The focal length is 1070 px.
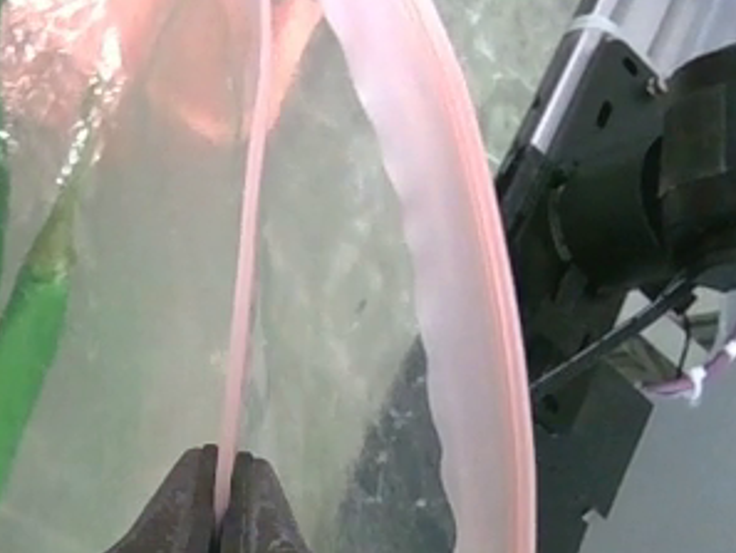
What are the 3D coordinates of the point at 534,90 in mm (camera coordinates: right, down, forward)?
(80, -90, 538)

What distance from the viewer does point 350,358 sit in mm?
449

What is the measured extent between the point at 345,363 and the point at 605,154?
0.159m

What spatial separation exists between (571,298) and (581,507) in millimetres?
97

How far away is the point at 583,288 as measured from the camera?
513 millimetres

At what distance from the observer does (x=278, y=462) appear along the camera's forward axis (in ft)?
1.385

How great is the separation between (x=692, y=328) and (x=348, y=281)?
0.209m

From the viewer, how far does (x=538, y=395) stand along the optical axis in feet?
1.612

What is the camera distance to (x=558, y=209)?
1.665ft

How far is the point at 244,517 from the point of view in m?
0.112

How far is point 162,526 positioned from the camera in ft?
0.353

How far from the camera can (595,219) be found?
49.0 centimetres

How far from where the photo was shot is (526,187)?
20.56 inches

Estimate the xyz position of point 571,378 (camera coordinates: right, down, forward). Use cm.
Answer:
(9.4, 4.8, 50.6)

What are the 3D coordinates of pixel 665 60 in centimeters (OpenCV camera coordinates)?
(15.7, -11.4, 59.5)
